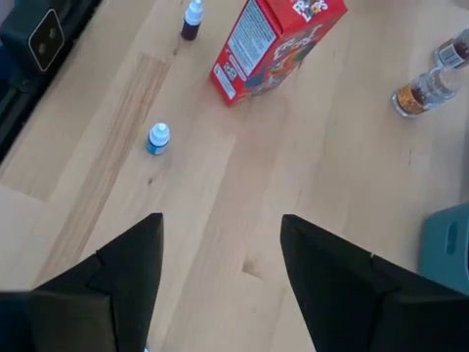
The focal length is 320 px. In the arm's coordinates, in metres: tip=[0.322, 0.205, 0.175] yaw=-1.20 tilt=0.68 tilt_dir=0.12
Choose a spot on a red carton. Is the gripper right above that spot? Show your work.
Red carton: at (282, 25)
Where the gripper would land: (166, 255)
Error right in the picture ≈ 0.066 m
Error up in the picture ≈ 0.156 m
Picture right, in the arm's axes = (cos(yaw), sin(yaw)) = (cos(-1.20), sin(-1.20)) = (0.362, -0.932)
Picture up, in the arm's axes = (-sin(yaw), cos(yaw)) = (0.932, 0.362)
Move = error right × picture right + error up × picture up = 0.066 × (0.362, -0.932) + 0.156 × (0.932, 0.362) = (0.169, -0.005) m
Goal = tip + move = (0.322, 0.205) + (0.169, -0.005) = (0.491, 0.200) m
Distance to move = √(0.169² + (-0.005)²) = 0.169 m
Lined up (within 0.02 m)? 0.169 ≥ 0.02, so no
